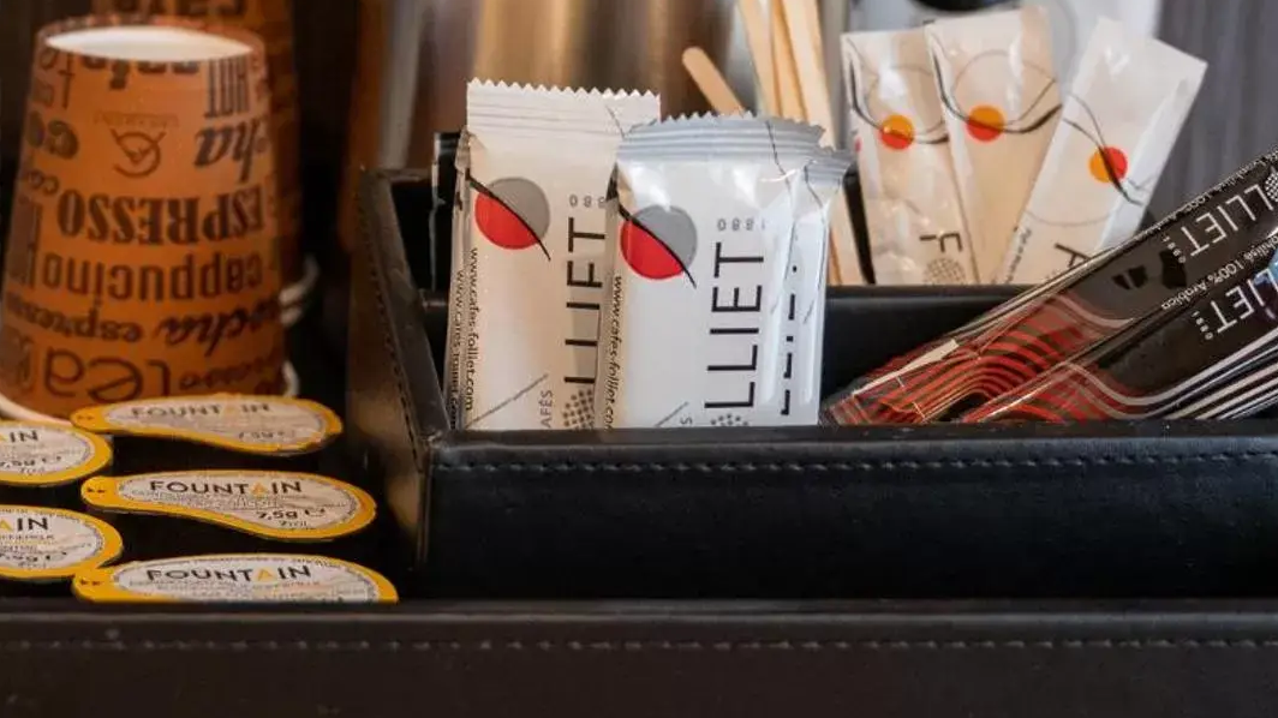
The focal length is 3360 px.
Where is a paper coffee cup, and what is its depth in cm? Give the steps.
Location: (141, 220)
Opposite edges: (121, 401), (161, 28)
Size in pixels = √((161 - 121)² + (401 - 28)²) = 375 px
Actual size ≈ 9.0 cm
Depth = focal length · actual size / size in pixels = 3360 · 9.0 / 375 = 80.6 cm
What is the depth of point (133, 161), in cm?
80.0
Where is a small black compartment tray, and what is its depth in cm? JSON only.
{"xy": [802, 478], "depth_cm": 67.0}
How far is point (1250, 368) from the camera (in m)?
0.683
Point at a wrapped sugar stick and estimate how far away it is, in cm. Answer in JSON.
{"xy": [1138, 269], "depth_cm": 71.0}
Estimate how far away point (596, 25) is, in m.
0.812
